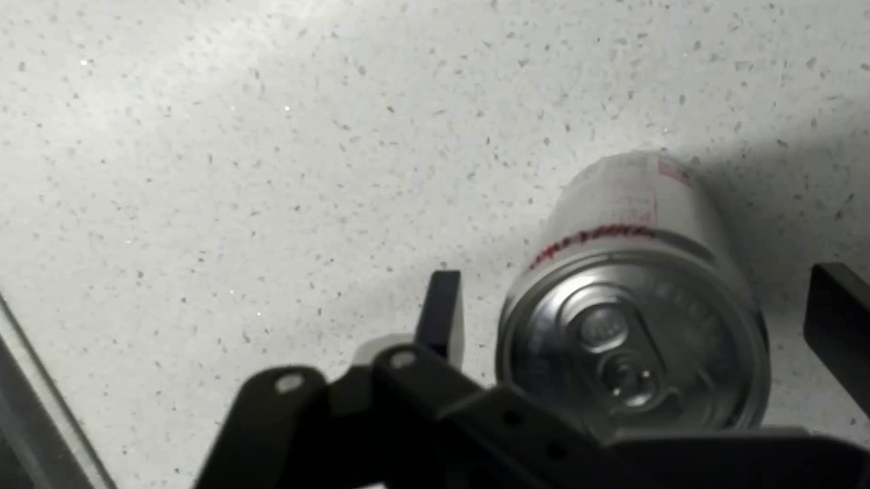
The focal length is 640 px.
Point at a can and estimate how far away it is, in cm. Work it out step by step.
Location: (632, 331)
Edge pixels: (503, 308), (747, 283)
Span in the image = √((747 - 503)² + (308 - 283)²) = 245 px
Real span ≈ 4.9 cm
Depth = focal length × real span / span in the image = 640 × 4.9 / 245 = 12.8 cm
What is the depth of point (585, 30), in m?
0.20
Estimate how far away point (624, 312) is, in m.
0.12
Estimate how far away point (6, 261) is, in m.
0.27
